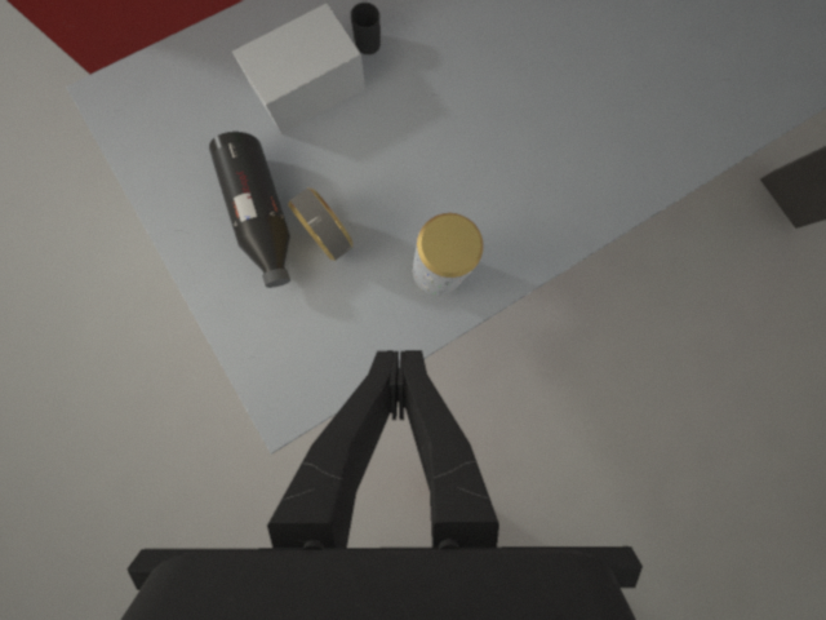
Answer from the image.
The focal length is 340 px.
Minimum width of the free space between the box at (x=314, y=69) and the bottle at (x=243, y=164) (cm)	3.4
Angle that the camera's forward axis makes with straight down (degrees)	7
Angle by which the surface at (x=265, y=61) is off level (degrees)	0
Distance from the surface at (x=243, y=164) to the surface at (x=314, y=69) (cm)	14.8
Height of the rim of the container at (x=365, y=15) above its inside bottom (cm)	3.3
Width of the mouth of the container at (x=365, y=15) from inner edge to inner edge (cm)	3.6
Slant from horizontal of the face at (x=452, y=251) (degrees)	0
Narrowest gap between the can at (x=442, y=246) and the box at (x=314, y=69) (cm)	24.0
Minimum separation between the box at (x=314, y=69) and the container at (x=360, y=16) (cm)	2.0
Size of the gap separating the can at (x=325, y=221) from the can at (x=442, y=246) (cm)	7.6
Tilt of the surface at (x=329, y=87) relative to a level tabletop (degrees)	90
